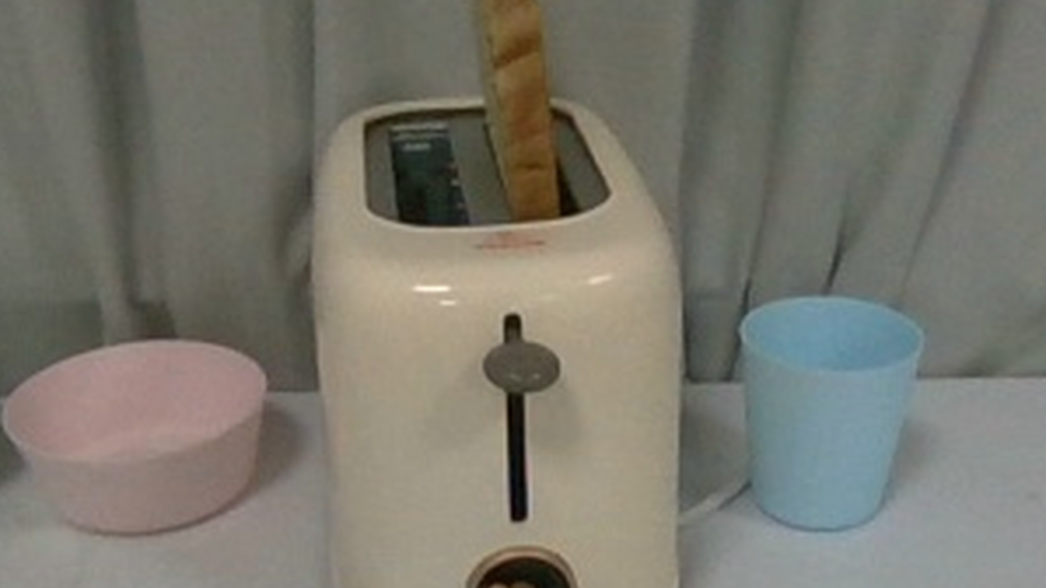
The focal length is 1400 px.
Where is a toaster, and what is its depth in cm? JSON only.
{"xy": [502, 358], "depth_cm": 44.8}
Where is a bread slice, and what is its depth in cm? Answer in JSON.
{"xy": [509, 19], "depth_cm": 49.8}
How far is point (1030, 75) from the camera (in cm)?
62.0
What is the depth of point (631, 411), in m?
0.484
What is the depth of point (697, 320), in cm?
70.0
